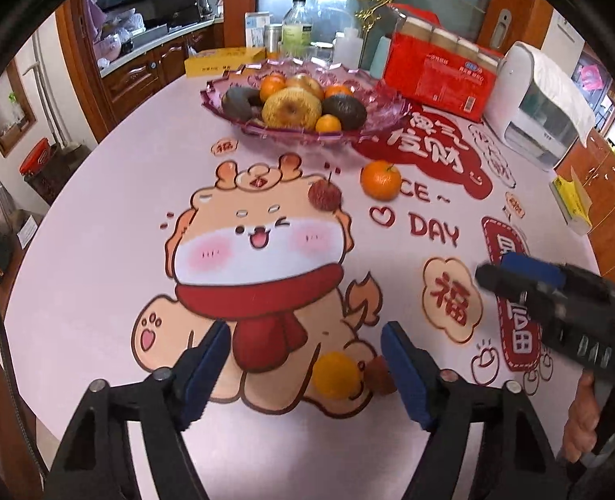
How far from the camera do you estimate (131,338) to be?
0.16 meters

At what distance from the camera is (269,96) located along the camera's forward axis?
0.28 meters

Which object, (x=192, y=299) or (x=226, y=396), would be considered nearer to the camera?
(x=226, y=396)

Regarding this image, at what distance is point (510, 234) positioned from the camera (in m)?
0.27

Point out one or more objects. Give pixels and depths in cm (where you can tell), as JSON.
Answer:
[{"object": "bumpy red lychee-like fruit", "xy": [324, 195], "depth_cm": 23.2}, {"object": "bigger mandarin", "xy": [380, 180], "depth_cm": 24.2}, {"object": "pink glass fruit bowl", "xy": [384, 109]}, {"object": "small orange", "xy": [337, 374], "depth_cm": 14.8}, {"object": "small dark-red fruit", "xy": [379, 376], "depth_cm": 15.1}, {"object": "printed worktop", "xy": [103, 229], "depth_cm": 21.6}]

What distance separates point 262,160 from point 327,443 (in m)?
0.30

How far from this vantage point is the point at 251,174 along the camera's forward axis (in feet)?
0.88

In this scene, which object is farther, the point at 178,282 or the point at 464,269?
the point at 464,269

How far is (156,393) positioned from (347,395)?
12.8 cm

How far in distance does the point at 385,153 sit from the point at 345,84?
15.3 cm

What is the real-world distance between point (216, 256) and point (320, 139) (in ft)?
0.47

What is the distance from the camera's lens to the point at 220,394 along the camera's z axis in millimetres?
154

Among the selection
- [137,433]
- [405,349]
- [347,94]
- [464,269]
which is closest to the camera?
[405,349]

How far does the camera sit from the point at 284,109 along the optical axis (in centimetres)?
25.4

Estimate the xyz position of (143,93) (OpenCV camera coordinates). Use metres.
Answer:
(-0.955, -0.937, 0.993)

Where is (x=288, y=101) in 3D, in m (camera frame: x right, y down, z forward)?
(-0.021, -0.173, 0.250)

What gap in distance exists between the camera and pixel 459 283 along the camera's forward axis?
222 millimetres

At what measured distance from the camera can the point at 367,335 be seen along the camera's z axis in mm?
188
